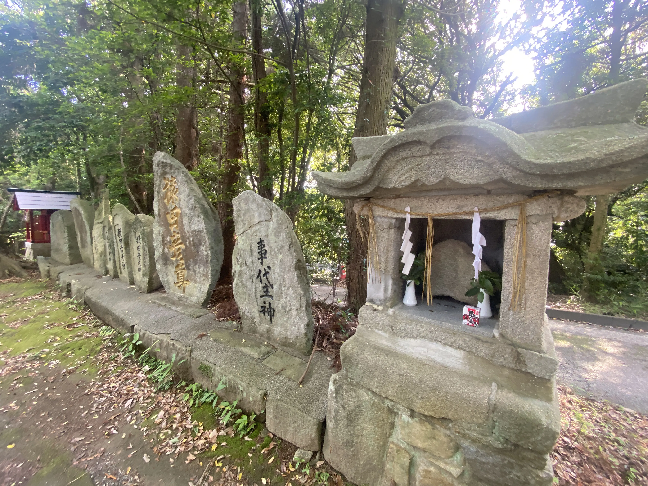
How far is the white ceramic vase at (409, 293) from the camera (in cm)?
235.4
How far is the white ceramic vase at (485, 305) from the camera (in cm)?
211.5
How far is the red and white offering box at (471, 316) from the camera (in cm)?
196.8
